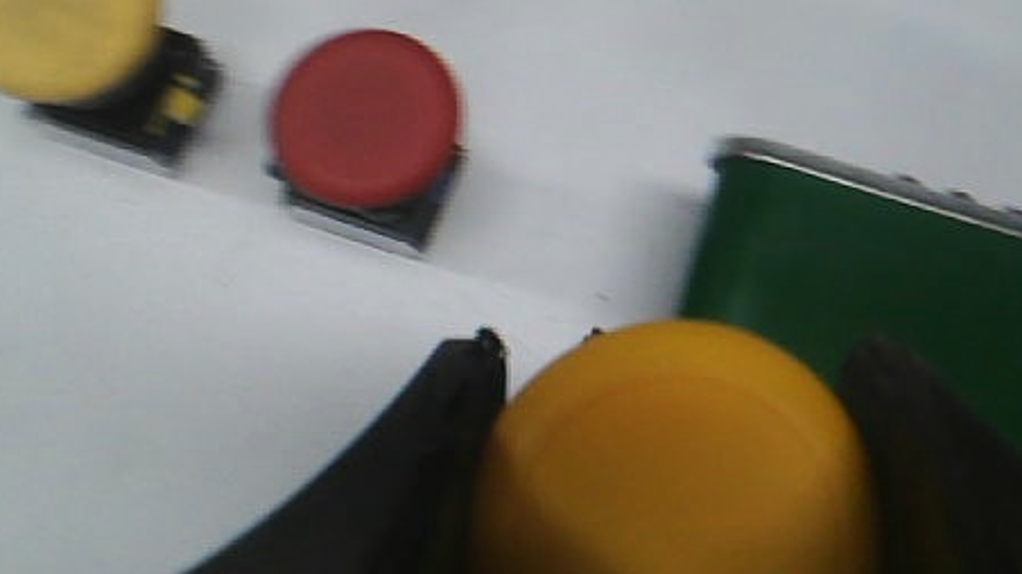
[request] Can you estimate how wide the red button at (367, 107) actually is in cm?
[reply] About 3.7 cm.
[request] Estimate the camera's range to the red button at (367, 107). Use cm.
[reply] Roughly 22.7 cm.
